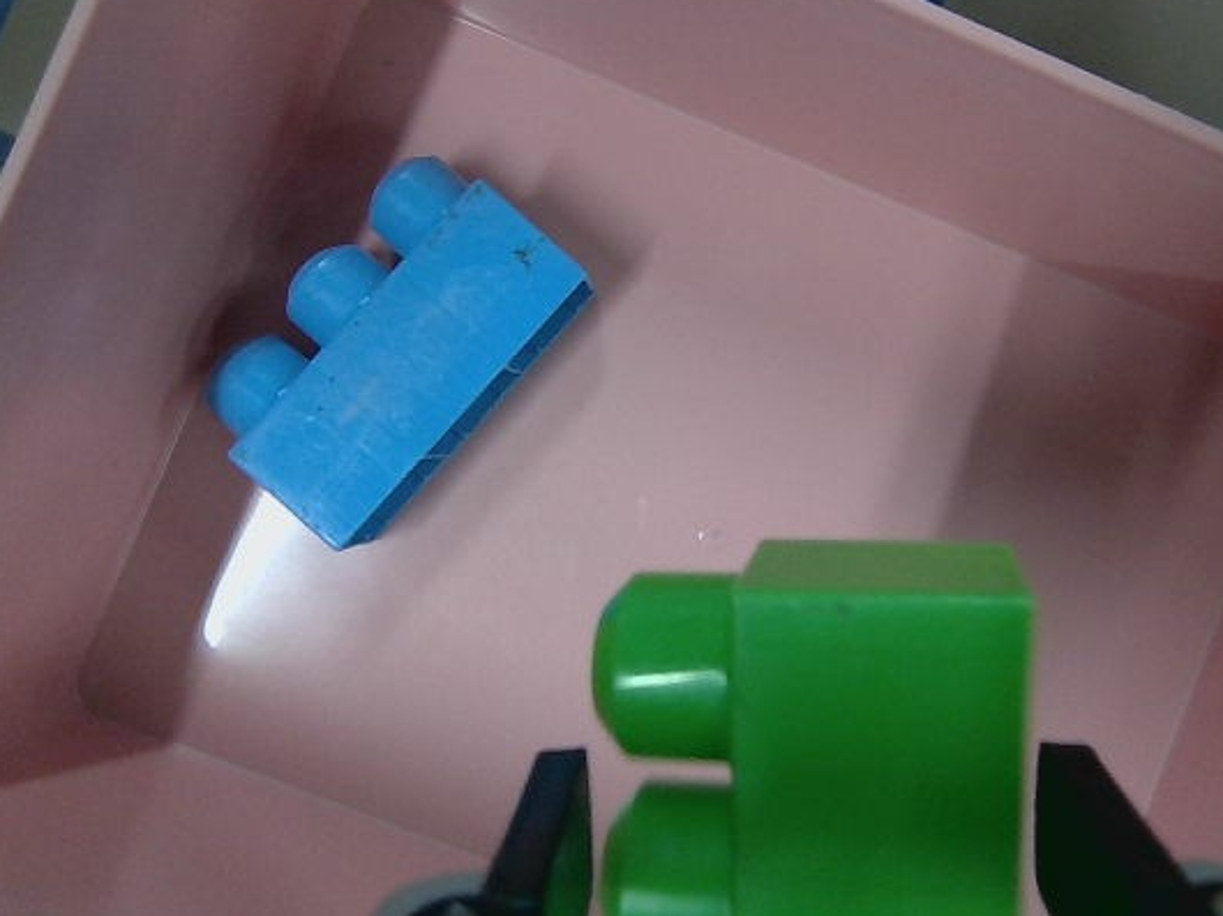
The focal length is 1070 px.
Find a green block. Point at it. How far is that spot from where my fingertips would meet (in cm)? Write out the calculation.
Where the fingertips would meet: at (810, 797), depth ≈ 16.0 cm
Green block: at (852, 674), depth ≈ 14.4 cm
Forward = object depth - fingertip depth = 14.4 - 16.0 = -1.6 cm
Right of the fingertips ≈ 0.4 cm
Down from the fingertips ≈ -2.2 cm
Distance = √(forward² + right² + down²) = √((-1.6)² + 0.4² + (-2.2)²) = 2.7 cm
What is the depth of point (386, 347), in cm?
27.2
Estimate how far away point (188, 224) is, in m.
0.267
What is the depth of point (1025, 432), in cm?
31.8
